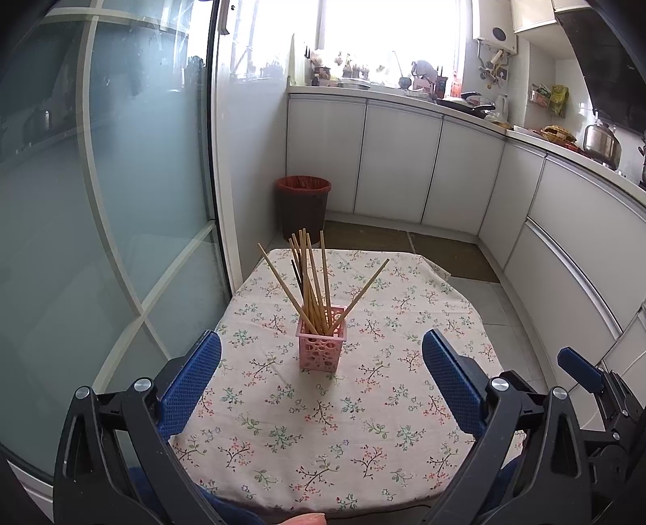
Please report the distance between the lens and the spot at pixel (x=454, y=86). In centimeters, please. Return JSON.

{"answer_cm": 129.2}

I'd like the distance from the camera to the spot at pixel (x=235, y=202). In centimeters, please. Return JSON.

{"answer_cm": 79.6}

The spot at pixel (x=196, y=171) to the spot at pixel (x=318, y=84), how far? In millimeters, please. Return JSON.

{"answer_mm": 1443}

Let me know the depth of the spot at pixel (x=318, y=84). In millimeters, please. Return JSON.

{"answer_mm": 1356}

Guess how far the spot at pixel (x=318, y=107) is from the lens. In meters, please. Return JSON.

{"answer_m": 1.088}

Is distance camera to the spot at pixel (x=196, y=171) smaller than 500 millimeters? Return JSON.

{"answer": true}

